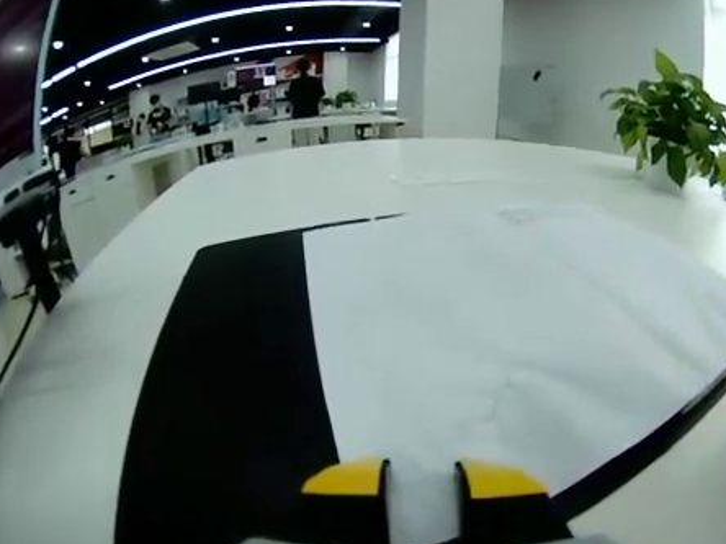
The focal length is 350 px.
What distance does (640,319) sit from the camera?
0.533ft

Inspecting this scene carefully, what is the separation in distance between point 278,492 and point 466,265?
195mm

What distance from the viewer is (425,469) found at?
0.112 metres

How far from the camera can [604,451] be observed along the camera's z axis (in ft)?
0.325

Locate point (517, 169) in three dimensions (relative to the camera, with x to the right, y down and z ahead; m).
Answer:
(0.297, -0.211, 0.613)

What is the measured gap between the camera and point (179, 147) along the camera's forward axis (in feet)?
6.891

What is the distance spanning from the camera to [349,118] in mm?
2510

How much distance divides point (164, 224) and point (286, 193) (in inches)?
7.35

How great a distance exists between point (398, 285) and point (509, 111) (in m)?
3.711

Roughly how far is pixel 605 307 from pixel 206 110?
589.2cm

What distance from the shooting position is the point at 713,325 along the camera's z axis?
0.460 ft

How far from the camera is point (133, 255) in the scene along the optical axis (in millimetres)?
345

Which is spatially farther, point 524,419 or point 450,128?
point 450,128

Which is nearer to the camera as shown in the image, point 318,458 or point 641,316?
point 318,458

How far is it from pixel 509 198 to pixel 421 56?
2578mm

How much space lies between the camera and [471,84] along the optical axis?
8.239 feet

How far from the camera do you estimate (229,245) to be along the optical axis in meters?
0.327

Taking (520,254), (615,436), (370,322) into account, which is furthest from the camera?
(520,254)

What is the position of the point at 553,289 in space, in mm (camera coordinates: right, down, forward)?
(125, 10, 202)

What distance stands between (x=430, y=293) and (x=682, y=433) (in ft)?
0.564

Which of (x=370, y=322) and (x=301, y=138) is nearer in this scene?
(x=370, y=322)

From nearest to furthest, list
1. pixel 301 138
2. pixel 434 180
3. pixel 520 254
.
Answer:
pixel 520 254
pixel 434 180
pixel 301 138

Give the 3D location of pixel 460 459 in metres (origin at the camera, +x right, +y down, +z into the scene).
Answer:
(0.035, 0.071, 0.113)
